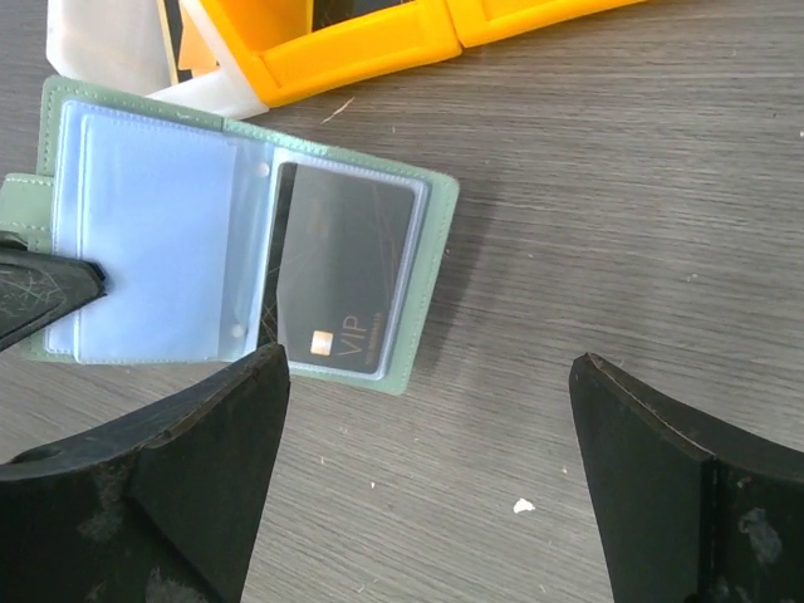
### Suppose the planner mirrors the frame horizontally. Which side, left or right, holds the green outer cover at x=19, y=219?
Right.

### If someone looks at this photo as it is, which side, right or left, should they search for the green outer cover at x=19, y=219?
Left.

